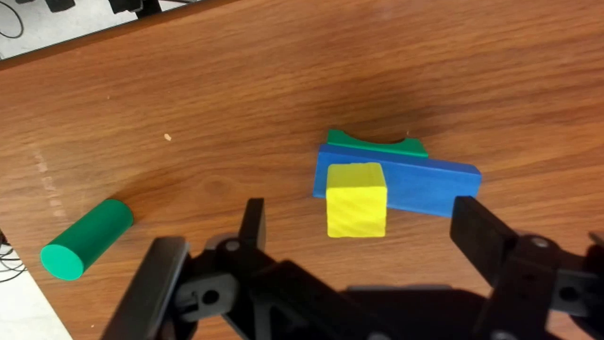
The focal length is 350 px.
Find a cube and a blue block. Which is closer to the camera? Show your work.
Cube: pixel (357, 210), depth ≈ 16.3 cm
Blue block: pixel (422, 186), depth ≈ 18.9 cm
Compare the depths: 16.3 < 18.9
Closer to the camera: cube
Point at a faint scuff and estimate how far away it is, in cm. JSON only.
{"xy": [48, 184], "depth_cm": 27.6}
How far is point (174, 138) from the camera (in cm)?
24.4
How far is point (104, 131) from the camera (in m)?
0.250
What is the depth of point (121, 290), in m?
0.313
